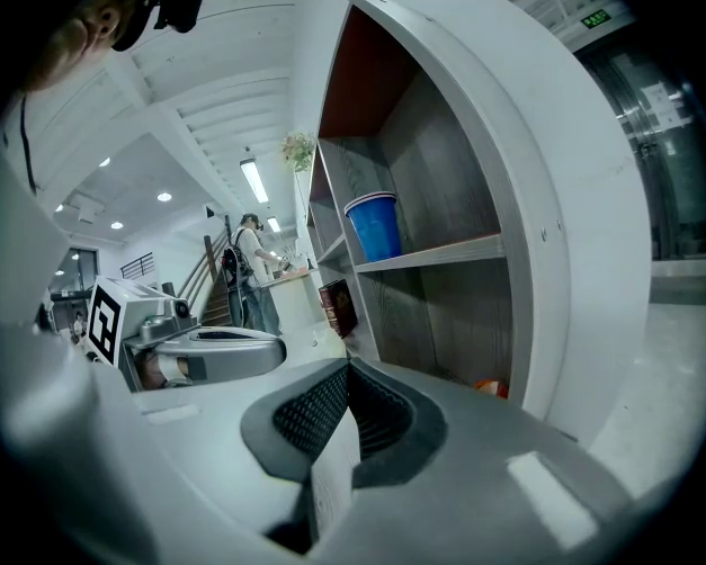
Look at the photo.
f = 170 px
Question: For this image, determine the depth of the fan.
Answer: The camera can't see the fan from here.

Question: Find the depth of the cup.
Answer: 20.7 cm or so.

